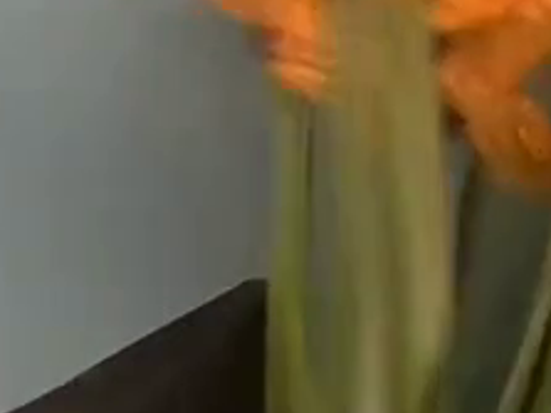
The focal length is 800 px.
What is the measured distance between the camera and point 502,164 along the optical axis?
0.087m

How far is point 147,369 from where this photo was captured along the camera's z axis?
81mm

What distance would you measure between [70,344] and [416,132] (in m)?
0.065

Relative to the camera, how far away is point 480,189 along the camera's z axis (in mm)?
92

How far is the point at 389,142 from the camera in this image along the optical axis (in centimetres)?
8.7

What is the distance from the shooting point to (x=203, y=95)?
0.373 feet

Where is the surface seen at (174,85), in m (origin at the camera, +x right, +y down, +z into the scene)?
(-0.013, -0.017, 0.114)

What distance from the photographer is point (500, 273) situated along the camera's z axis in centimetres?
9.4

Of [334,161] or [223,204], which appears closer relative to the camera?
[334,161]

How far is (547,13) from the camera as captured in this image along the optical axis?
0.262 ft

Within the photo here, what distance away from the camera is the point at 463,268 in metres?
0.094

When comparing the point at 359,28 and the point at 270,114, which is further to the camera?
the point at 270,114

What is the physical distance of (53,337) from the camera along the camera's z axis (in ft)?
0.413

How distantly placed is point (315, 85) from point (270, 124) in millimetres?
24

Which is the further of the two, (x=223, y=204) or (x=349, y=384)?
(x=223, y=204)

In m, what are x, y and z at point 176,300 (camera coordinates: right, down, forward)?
(-0.013, 0.013, 0.120)

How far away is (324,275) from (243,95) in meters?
0.032

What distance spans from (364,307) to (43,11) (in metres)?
0.062

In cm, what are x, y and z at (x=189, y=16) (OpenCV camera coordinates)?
(-1.1, -2.6, 11.2)
